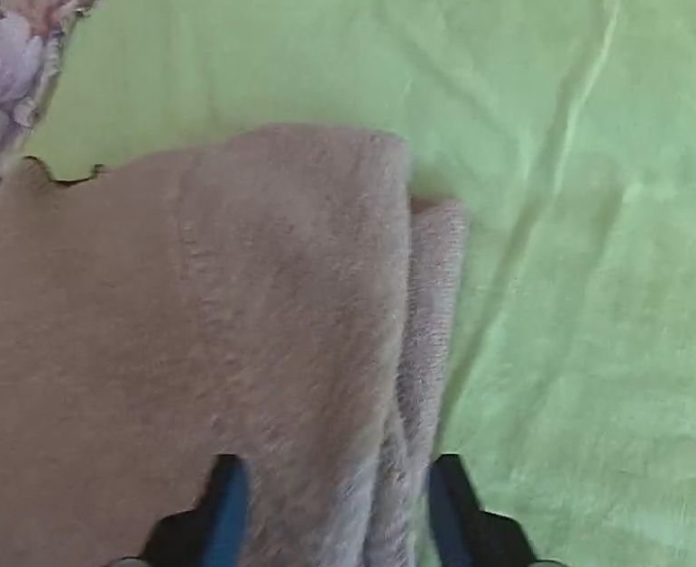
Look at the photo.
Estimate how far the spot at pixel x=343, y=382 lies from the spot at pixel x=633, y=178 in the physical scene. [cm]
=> about 12.7 cm
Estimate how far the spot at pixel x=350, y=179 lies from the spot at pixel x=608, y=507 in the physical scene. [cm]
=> about 13.4 cm
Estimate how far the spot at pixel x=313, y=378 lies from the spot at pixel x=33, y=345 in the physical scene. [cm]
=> about 11.7 cm
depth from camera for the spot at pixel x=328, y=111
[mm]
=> about 246 mm
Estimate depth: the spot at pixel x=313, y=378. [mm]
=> about 157 mm
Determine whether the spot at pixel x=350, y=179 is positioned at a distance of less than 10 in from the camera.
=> yep
